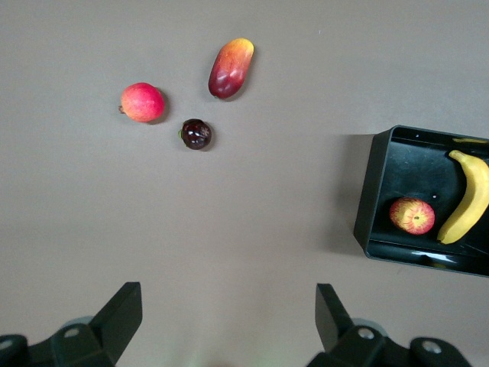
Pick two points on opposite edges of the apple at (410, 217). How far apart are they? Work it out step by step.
True size ~ 6.4 cm
Edge pixels: (404, 230), (419, 200)
Size in pixels = sqrt((419 - 404)**2 + (230 - 200)**2) = 34 px
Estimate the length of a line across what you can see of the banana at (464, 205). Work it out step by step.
True size ~ 16.4 cm
Edge pixels: (460, 238), (471, 156)
Size in pixels = sqrt((471 - 460)**2 + (238 - 156)**2) = 83 px
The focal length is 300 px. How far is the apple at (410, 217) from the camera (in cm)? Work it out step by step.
Distance from the camera = focal length * true size / size in pixels = 300 * 6.4 / 34 = 56.5 cm
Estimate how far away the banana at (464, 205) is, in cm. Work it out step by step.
Distance from the camera = focal length * true size / size in pixels = 300 * 16.4 / 83 = 59.3 cm
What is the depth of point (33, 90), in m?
0.62
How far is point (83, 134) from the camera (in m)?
0.63
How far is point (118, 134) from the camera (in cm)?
62.8
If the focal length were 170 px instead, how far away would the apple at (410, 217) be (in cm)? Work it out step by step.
Distance from the camera = focal length * true size / size in pixels = 170 * 6.4 / 34 = 32.0 cm
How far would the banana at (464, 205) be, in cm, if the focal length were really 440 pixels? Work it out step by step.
Distance from the camera = focal length * true size / size in pixels = 440 * 16.4 / 83 = 86.9 cm
